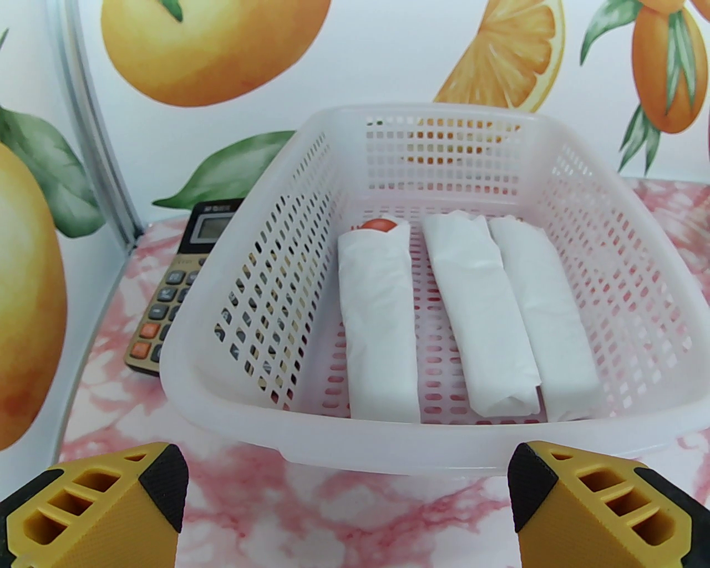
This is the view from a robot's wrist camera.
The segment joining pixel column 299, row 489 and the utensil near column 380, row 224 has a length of 0.209 metres.
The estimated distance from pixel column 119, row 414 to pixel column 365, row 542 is 0.198 metres.
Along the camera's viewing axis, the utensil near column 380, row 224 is 0.304 metres out.
